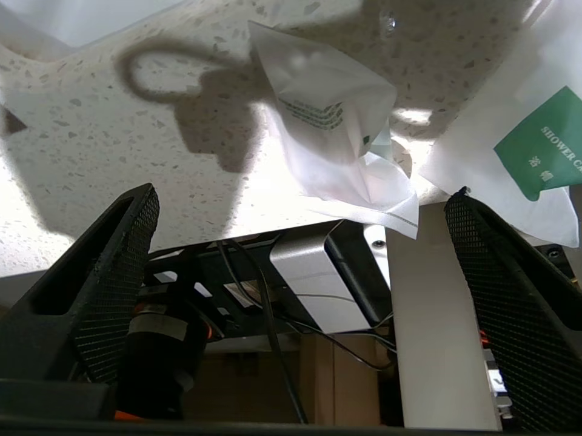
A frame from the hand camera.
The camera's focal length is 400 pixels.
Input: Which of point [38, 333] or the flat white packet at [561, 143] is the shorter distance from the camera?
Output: point [38, 333]
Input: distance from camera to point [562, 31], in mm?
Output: 113
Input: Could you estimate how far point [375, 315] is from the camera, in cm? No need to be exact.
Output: 41
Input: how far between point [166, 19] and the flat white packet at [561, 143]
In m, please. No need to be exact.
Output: 0.13
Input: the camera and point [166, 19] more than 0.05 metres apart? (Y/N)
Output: Y
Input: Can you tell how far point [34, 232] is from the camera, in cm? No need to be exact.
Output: 25
